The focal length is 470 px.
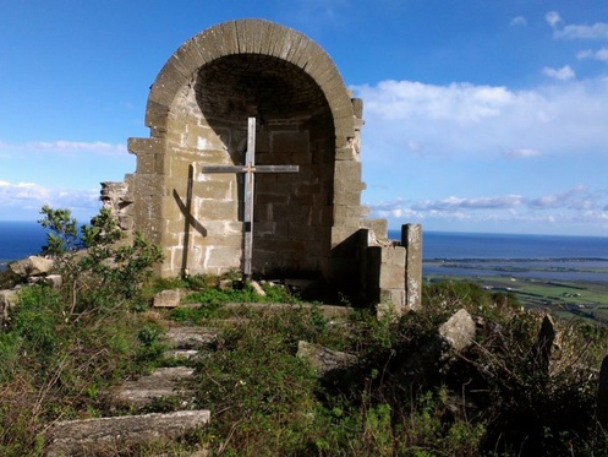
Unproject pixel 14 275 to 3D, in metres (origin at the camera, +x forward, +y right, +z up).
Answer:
(7.56, -4.76, -0.76)

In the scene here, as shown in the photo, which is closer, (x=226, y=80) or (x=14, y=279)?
(x=14, y=279)

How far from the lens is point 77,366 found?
4477mm

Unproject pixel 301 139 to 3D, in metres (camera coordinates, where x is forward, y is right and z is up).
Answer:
(9.73, -0.06, 1.86)

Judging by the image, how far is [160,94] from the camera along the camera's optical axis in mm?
8521

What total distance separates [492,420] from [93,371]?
3639mm

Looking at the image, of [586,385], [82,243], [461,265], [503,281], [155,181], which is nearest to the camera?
[586,385]

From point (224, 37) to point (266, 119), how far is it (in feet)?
6.42

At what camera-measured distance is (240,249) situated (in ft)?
33.1

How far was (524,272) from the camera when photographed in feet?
207

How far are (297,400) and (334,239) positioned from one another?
4734 mm

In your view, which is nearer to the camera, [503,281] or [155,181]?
[155,181]

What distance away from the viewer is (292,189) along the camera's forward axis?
9778 millimetres

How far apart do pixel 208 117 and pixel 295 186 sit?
7.66 feet

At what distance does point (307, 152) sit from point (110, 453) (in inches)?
285

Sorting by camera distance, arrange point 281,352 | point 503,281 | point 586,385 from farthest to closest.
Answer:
point 503,281 > point 281,352 > point 586,385

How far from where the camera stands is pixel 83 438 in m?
3.39

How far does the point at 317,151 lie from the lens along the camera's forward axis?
372 inches

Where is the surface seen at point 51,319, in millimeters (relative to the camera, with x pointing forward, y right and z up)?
(5223, -2855, -1023)

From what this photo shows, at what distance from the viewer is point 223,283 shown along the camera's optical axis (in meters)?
9.08

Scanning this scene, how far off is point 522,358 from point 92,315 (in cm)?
479

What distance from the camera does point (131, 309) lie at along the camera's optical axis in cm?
688

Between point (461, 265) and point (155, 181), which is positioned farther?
point (461, 265)
